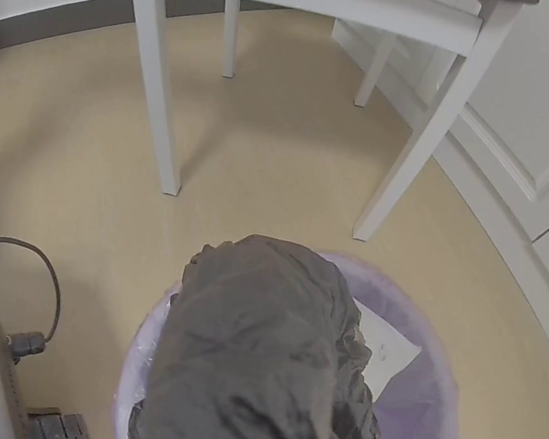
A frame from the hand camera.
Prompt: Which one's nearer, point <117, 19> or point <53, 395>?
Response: point <53, 395>

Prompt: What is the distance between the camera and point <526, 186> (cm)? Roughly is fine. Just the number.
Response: 50

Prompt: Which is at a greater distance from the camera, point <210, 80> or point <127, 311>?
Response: point <210, 80>

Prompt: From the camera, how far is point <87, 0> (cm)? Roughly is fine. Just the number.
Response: 75

